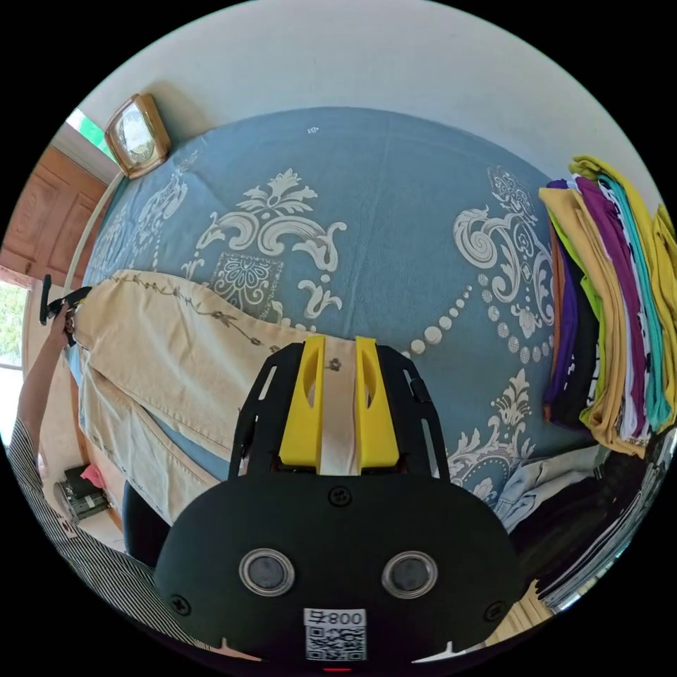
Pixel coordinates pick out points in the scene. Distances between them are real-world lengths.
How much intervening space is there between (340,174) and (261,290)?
235mm

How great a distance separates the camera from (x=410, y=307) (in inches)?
9.15

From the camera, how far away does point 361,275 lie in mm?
243

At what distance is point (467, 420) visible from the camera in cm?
21.0

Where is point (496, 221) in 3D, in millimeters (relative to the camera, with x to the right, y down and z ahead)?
(254, -200, 224)

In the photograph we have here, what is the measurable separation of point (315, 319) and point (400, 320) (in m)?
0.10

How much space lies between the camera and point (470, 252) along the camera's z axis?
22.7 centimetres

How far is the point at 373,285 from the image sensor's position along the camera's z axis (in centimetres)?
24.0

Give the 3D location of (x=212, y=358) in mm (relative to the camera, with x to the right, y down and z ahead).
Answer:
(-188, 19, 256)

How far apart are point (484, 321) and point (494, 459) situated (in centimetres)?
19.4

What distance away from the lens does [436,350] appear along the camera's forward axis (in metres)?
0.22

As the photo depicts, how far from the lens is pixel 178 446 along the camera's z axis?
256 millimetres

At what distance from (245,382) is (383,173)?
0.39 metres

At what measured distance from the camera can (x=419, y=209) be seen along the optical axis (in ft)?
0.79

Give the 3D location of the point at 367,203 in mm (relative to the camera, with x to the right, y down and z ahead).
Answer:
(40, -210, 250)

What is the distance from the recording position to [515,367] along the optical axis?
0.679 ft

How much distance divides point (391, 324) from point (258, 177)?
14.51 inches

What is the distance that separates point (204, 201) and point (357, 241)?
0.35 m
